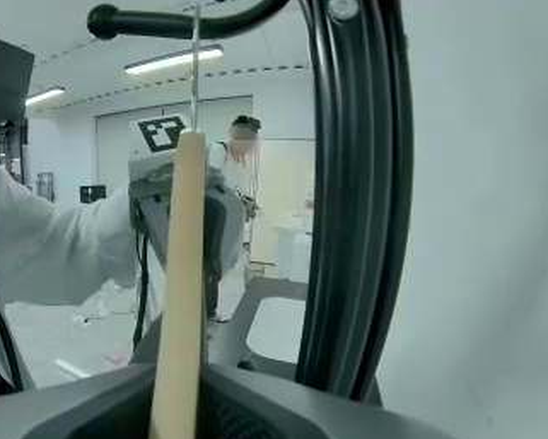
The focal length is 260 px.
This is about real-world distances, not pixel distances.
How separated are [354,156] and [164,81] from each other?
5.029 metres

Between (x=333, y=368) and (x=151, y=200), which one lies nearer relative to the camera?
(x=333, y=368)

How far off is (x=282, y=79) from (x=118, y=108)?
323.5 centimetres

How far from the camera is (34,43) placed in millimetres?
1850

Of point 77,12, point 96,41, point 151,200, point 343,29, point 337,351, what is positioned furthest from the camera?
point 96,41

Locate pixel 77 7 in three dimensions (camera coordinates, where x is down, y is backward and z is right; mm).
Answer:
(-2099, -1591, -1659)

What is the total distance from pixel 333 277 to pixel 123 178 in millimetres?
5652

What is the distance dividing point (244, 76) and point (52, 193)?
522.3 cm

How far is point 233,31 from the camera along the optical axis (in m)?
0.123

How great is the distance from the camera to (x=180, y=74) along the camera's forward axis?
385.1 centimetres

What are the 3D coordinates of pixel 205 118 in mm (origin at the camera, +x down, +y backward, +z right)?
(-1807, -4323, -1132)

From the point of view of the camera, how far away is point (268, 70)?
4.057 metres

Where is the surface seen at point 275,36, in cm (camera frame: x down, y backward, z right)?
(-222.1, -289.3, 13.5)

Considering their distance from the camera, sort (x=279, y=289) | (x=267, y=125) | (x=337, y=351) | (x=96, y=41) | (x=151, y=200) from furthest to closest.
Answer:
(x=267, y=125)
(x=96, y=41)
(x=279, y=289)
(x=151, y=200)
(x=337, y=351)

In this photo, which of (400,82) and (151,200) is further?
(151,200)

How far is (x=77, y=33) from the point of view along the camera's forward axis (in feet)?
6.530

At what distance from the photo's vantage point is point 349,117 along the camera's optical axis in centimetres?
11.6

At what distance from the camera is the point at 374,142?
116mm

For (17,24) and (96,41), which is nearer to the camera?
(17,24)

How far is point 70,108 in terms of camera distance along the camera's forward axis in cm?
440.4

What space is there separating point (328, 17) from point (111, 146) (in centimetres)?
584.7

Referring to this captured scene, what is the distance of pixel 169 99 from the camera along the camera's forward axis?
429.4 centimetres

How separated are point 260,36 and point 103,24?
347.4 centimetres
